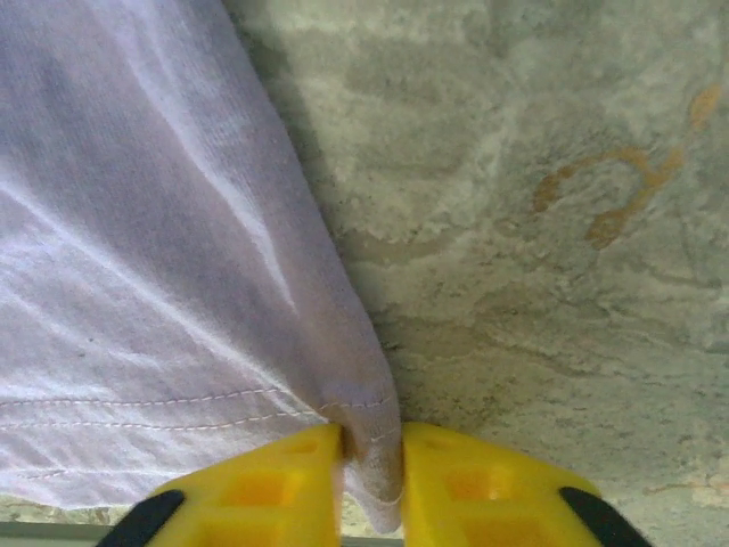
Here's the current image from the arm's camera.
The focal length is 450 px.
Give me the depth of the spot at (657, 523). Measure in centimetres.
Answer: 8.6
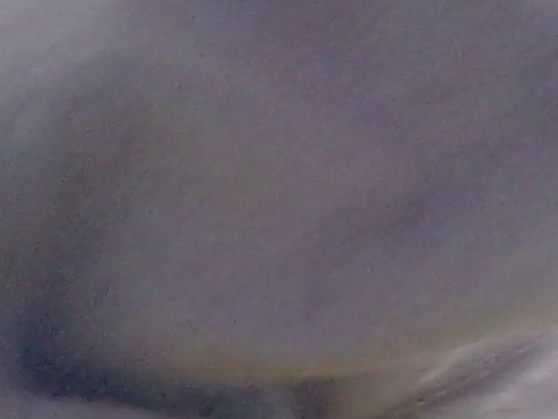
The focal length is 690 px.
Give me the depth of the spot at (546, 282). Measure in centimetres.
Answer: 8.4
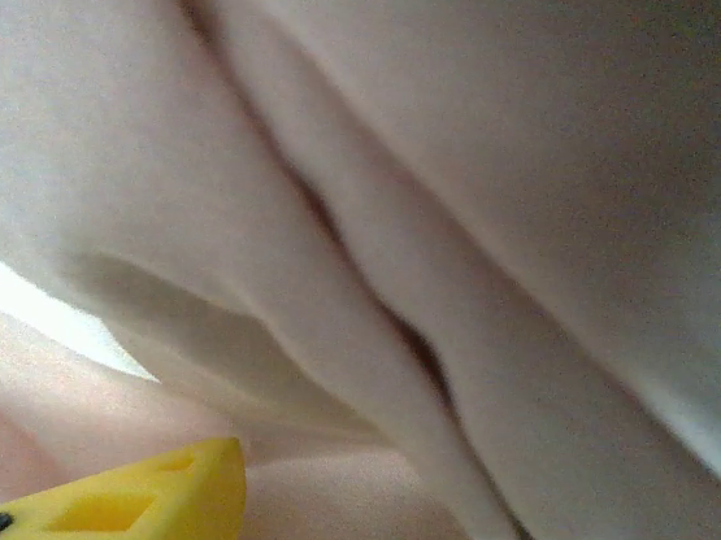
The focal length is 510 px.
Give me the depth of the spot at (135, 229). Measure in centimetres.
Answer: 8.2
